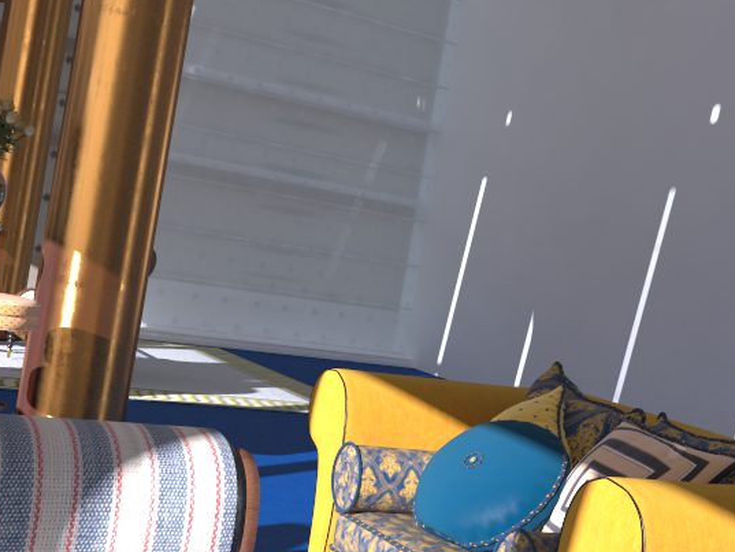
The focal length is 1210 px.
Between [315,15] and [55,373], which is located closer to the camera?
[55,373]

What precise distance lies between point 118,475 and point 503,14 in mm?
11859

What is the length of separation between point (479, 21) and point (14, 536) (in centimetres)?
1230

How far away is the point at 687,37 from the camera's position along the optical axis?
1003 cm

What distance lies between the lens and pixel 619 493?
256cm

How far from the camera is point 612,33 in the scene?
11.0 m

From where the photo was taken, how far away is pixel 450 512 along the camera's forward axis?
10.8 feet

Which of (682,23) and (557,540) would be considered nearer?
(557,540)

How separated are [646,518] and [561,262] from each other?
8.81 metres

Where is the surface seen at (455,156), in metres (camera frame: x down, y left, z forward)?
(-1.30, -0.96, 13.22)

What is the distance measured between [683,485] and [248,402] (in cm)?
632

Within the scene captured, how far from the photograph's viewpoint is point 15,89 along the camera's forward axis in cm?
999

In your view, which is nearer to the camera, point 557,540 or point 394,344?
point 557,540

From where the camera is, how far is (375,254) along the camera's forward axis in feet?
43.8

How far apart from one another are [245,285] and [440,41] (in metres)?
3.45

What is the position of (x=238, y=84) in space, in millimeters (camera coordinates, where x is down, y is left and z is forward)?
(-1925, 1275, 12483)

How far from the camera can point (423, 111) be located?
529 inches

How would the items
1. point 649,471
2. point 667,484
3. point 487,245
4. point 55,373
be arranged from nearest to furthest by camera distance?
1. point 667,484
2. point 649,471
3. point 55,373
4. point 487,245

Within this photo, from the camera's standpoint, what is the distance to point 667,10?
10.3m

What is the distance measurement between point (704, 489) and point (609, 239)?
8.11 m

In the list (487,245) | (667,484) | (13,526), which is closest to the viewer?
(13,526)

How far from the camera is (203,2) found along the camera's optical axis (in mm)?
12249

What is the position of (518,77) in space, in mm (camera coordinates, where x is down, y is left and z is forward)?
(-2024, -1532, 12311)
